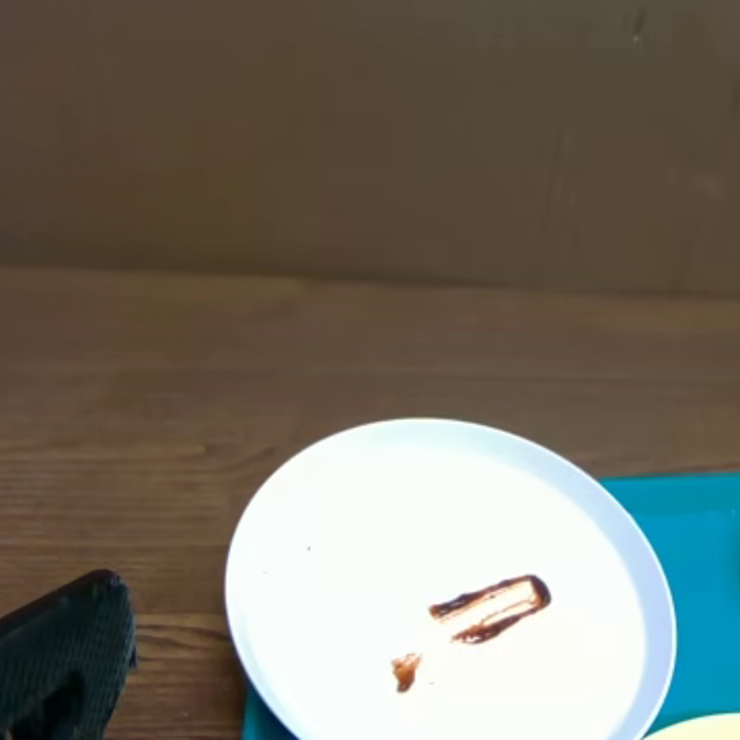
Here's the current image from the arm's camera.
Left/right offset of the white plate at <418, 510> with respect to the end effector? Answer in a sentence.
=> With respect to the gripper tips, the lateral displacement of the white plate at <418, 510> is 0.7 inches left.
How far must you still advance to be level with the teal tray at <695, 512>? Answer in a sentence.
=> Projected onto the approach axis, the distance from the fingertips to the teal tray comes to 8.7 inches.
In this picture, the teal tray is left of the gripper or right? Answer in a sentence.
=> In the photo, the teal tray is found to the right of the gripper.
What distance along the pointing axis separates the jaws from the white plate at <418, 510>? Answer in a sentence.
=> Looking down the gripper's axis, the fingertips are behind the white plate at <418, 510> by 7.4 inches.
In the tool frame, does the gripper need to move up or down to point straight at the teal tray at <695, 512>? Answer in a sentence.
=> In the end effector's frame, pointing straight at the teal tray at <695, 512> requires the gripper to move down.
